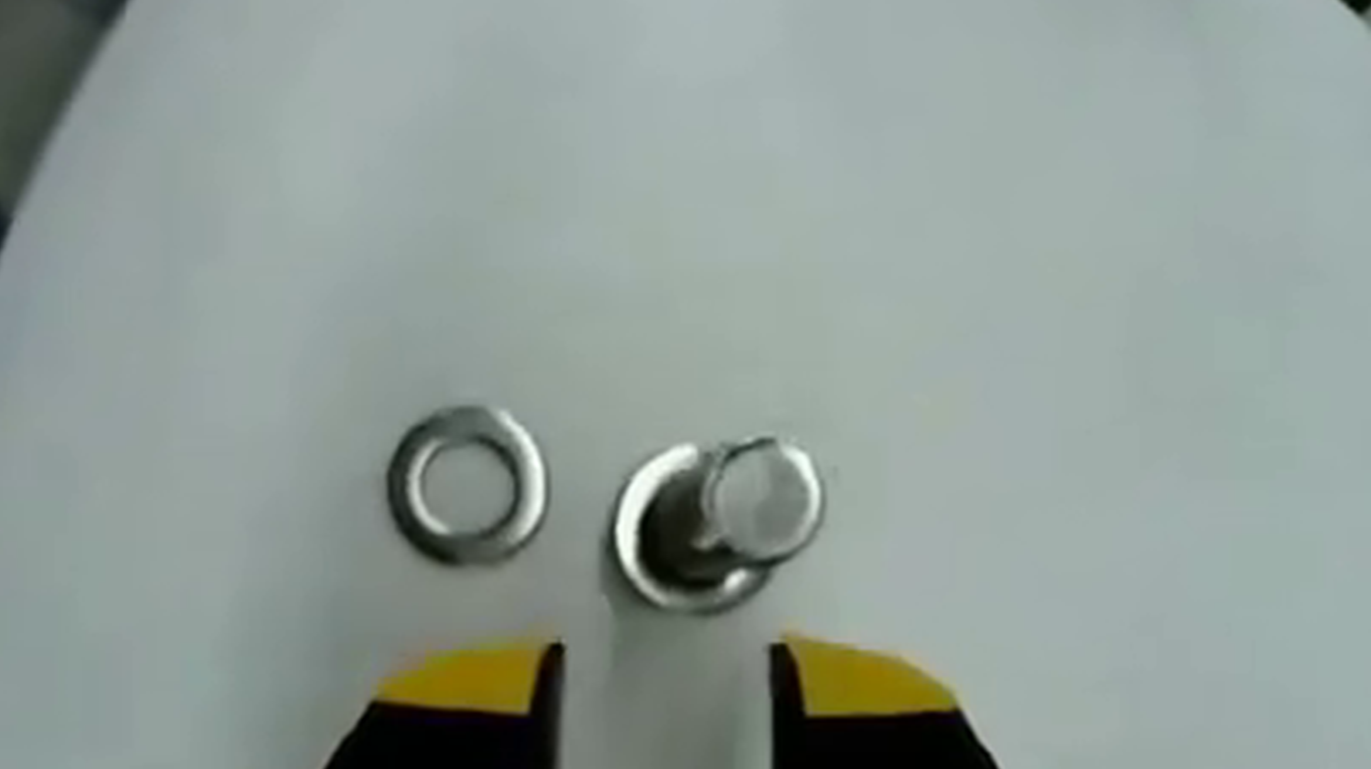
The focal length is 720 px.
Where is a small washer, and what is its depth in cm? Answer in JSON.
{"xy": [460, 427], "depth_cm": 15.8}
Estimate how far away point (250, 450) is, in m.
0.150
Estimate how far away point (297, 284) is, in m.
0.166
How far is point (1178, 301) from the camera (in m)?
0.199
